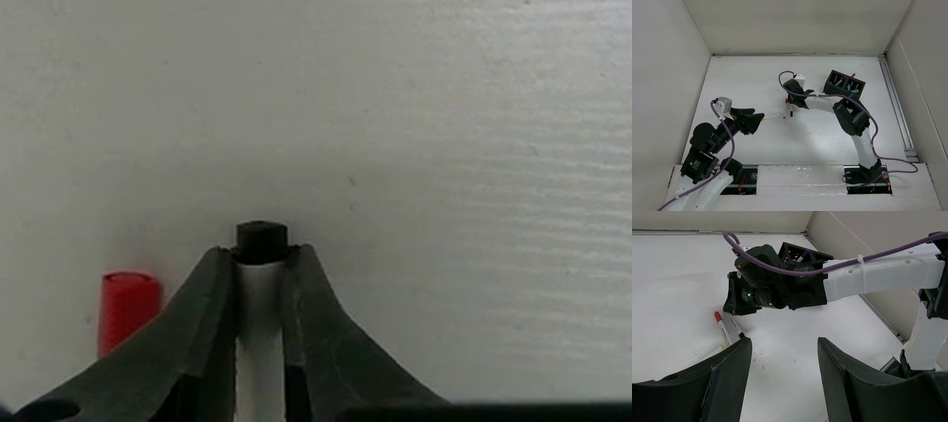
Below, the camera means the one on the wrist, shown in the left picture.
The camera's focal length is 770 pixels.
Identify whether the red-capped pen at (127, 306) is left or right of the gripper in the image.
left
